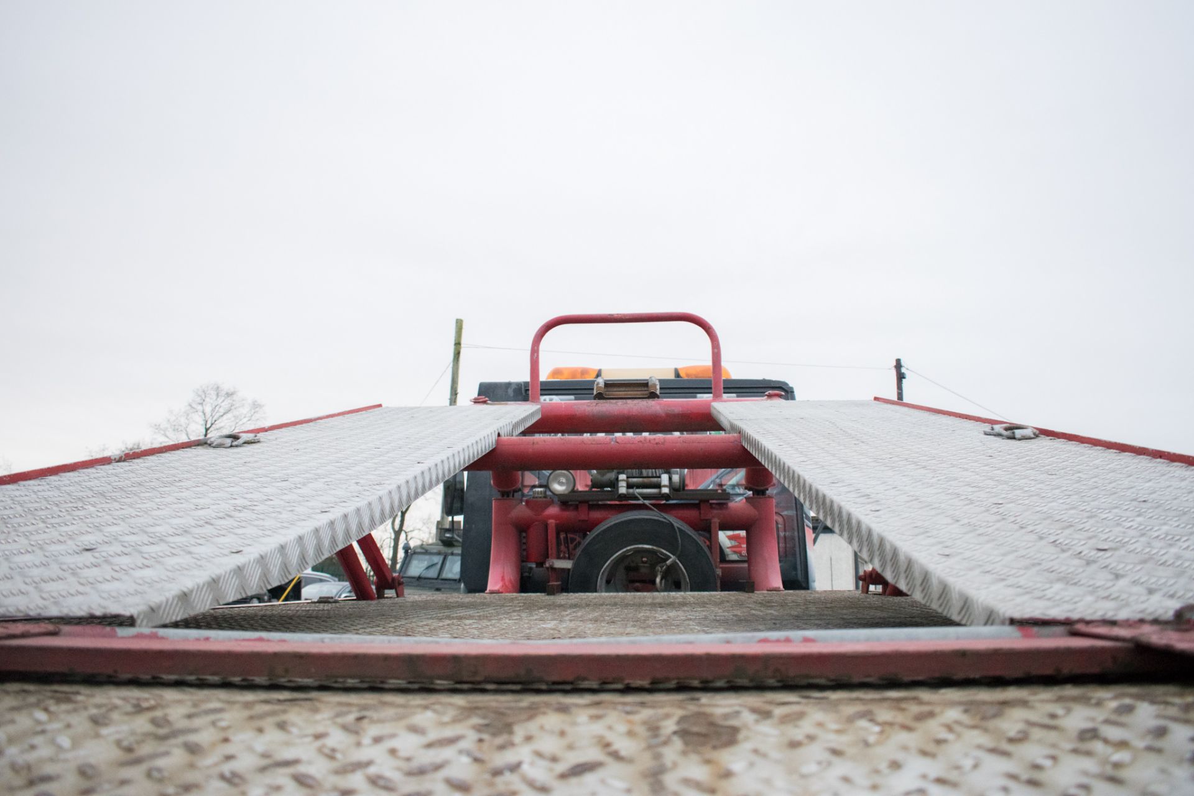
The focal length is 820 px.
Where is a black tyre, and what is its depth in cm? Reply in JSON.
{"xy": [642, 556], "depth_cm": 369.5}
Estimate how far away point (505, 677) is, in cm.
134.8
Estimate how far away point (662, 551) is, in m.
3.622
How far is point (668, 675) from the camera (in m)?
1.337
